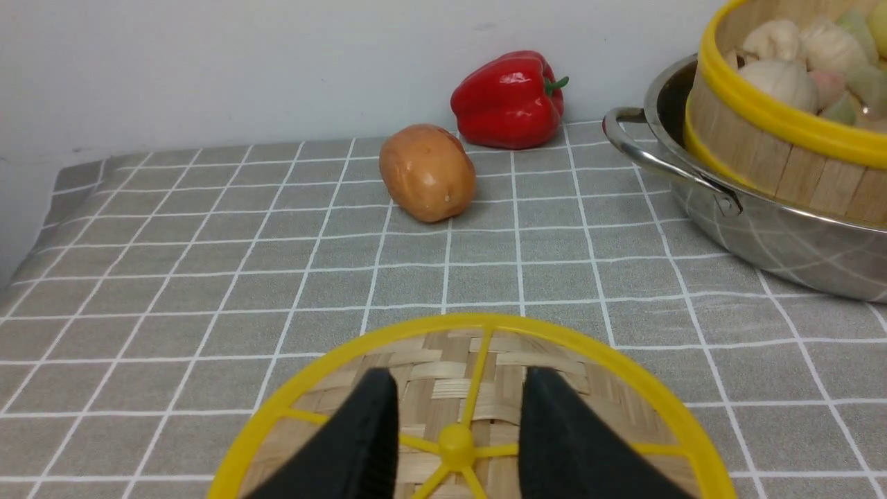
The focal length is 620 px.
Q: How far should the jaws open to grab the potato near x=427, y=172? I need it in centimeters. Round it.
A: 6 cm
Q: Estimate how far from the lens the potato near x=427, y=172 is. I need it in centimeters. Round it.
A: 38 cm
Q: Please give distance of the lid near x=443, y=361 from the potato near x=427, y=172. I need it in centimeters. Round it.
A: 13 cm
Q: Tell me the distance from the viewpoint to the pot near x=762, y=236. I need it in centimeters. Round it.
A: 32 cm
